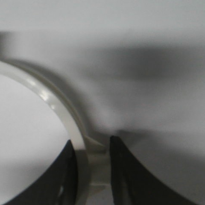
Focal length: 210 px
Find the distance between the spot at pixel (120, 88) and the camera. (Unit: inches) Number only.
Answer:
4.9
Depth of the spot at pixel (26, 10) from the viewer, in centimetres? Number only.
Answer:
11.6
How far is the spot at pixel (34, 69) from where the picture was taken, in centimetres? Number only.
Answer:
12.0
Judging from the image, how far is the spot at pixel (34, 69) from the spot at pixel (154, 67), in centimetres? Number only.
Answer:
6.9
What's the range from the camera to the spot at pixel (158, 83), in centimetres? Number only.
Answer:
12.3
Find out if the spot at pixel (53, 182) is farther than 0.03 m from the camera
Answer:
Yes
